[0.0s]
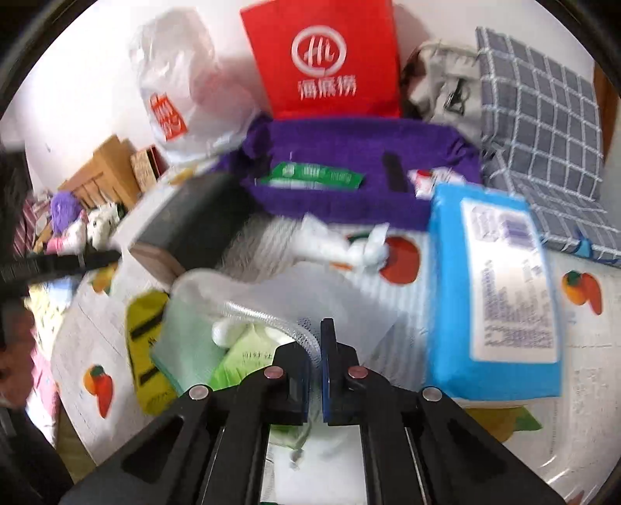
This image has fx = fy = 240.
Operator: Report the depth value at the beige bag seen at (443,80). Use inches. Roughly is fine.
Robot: 10
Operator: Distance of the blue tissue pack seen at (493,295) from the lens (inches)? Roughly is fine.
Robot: 4
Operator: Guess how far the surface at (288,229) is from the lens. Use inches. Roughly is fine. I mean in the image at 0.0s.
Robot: 10
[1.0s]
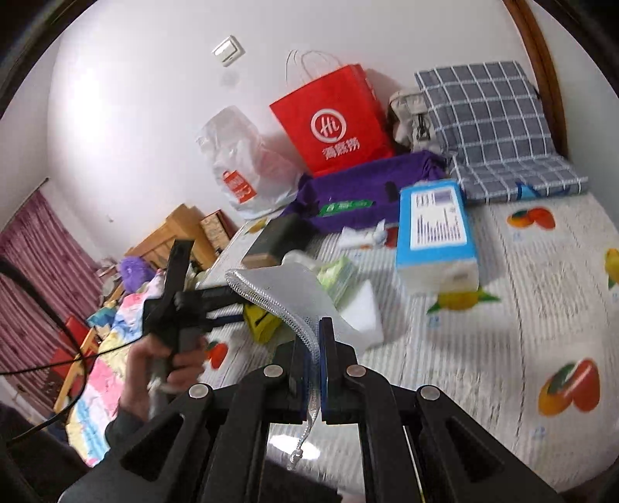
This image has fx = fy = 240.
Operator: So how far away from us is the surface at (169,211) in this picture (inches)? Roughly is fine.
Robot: 45
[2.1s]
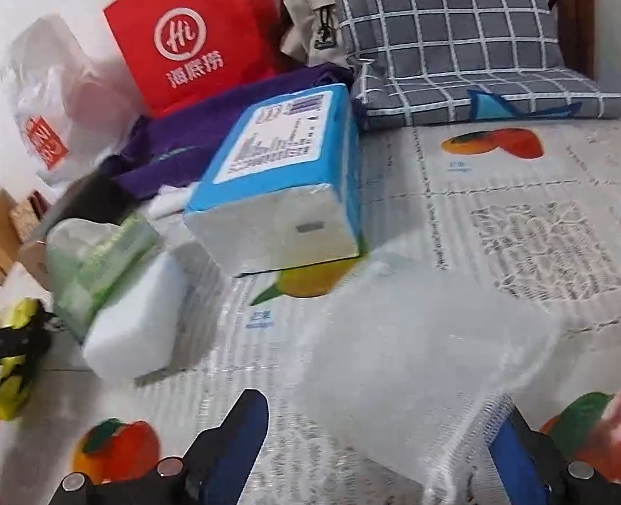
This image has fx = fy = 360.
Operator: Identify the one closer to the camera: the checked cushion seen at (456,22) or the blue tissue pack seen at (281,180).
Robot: blue tissue pack
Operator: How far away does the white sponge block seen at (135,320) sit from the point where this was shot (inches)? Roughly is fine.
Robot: 7
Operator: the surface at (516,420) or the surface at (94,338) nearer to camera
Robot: surface at (516,420)
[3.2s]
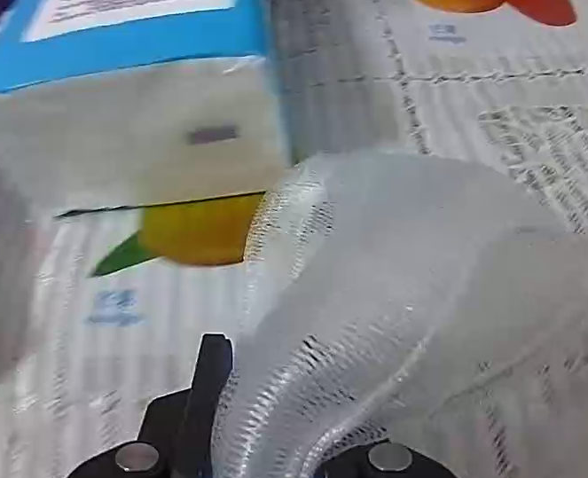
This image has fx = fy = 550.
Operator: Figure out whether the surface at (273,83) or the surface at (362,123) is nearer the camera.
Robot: surface at (273,83)
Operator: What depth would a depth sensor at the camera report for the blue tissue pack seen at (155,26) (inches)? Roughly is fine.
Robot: 5
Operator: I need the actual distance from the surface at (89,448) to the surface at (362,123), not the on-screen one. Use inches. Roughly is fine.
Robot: 5
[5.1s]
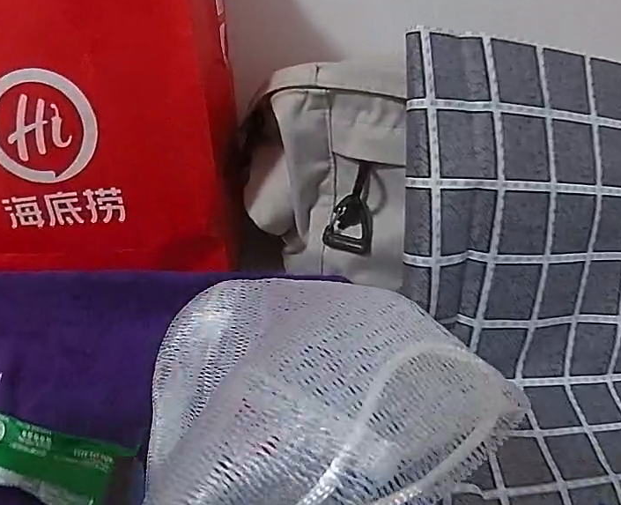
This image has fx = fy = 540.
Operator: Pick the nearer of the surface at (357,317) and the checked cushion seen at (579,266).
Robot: surface at (357,317)
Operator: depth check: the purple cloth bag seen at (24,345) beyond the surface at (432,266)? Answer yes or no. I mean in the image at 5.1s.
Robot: yes
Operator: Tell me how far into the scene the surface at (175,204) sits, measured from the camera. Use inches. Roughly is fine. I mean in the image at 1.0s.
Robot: 43
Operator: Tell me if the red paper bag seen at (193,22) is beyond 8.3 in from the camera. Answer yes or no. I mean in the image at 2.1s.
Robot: yes
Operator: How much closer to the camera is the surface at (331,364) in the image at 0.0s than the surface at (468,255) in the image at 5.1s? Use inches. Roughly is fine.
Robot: 9
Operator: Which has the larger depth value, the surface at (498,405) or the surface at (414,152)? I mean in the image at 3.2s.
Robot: surface at (414,152)
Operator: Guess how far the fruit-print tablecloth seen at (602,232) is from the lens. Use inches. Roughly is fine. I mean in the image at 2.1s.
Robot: 6
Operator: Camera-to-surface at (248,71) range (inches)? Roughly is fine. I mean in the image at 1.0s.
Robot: 21
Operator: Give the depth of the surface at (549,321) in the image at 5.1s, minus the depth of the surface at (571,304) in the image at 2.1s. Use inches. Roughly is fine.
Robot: 8
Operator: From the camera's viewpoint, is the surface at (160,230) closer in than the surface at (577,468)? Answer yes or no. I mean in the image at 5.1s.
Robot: no
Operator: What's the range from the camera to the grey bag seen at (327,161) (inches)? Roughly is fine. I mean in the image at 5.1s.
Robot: 14
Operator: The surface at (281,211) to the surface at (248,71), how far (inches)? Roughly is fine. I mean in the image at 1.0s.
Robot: 18
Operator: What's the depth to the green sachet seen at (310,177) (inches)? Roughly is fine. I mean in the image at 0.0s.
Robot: 11
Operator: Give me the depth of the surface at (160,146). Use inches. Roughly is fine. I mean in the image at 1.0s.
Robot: 33
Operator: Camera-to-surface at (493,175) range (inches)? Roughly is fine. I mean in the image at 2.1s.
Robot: 9
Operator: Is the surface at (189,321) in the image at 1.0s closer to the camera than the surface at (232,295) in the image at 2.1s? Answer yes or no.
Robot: no
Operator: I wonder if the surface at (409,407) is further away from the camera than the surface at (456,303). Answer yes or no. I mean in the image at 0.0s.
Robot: no
